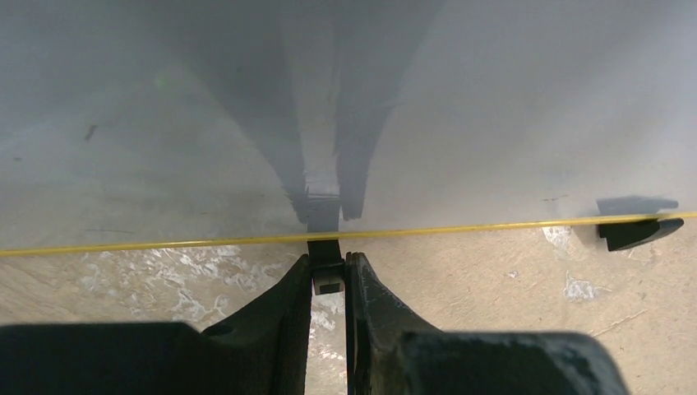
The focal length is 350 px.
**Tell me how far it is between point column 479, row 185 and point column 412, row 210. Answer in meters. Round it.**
I'd say 0.03 m.

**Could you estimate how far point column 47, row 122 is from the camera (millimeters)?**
145 mm, roughly.

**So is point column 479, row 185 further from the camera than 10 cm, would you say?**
yes

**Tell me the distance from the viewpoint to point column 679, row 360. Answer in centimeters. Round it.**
It's roughly 20 cm from the lens.

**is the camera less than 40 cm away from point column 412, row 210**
yes

